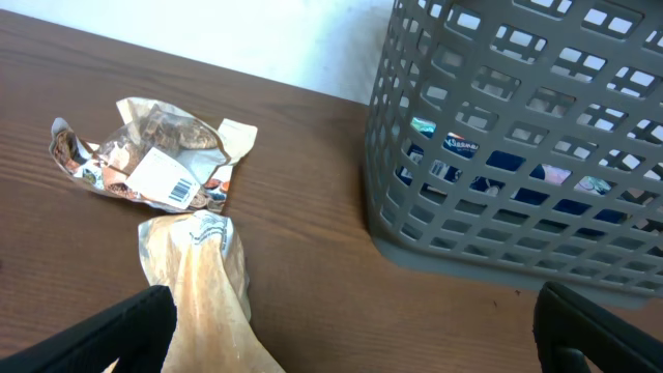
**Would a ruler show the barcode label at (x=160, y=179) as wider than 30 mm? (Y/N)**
Y

